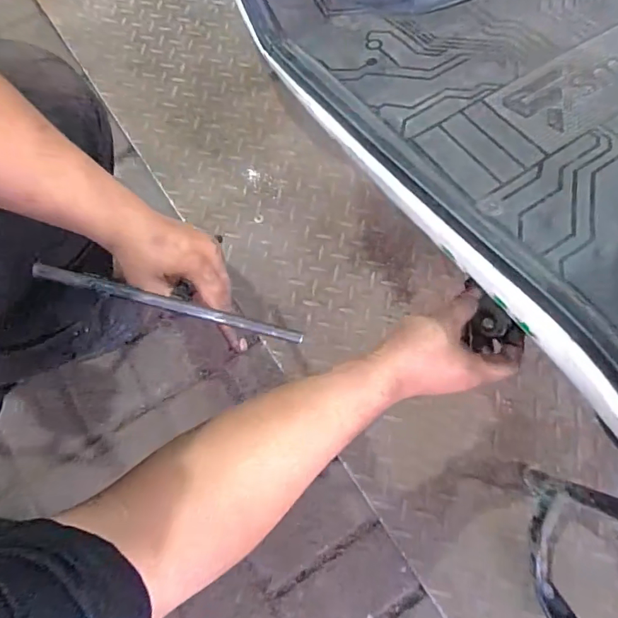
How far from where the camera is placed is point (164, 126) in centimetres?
86.5

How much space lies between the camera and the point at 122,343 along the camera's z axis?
0.741m

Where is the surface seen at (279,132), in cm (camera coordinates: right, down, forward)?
(-5.5, -32.6, 85.8)

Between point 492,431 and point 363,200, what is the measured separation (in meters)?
0.426

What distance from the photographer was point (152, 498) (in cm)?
31.8

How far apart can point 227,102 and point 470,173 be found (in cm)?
63.2

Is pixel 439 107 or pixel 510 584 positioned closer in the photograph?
pixel 439 107

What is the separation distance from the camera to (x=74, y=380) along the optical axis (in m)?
0.720

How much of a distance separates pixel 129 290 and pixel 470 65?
362mm

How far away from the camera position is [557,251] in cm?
34.3

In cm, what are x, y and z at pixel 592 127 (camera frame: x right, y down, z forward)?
(23.2, -14.8, 38.1)

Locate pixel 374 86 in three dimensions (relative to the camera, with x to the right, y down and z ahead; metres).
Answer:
(0.061, -0.208, 0.435)

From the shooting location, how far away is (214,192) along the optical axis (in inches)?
32.40

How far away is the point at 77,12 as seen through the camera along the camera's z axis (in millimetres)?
957

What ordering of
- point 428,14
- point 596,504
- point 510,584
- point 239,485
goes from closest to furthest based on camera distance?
point 239,485, point 428,14, point 596,504, point 510,584

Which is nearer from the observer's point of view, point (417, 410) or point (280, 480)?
point (280, 480)

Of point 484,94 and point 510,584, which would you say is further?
point 510,584

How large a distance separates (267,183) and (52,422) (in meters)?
0.516

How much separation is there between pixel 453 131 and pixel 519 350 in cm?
20.3

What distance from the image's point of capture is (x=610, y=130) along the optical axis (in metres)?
0.377

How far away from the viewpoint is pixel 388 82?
17.15 inches

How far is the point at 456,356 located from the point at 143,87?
0.822m

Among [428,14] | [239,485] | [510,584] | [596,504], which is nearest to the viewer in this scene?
[239,485]
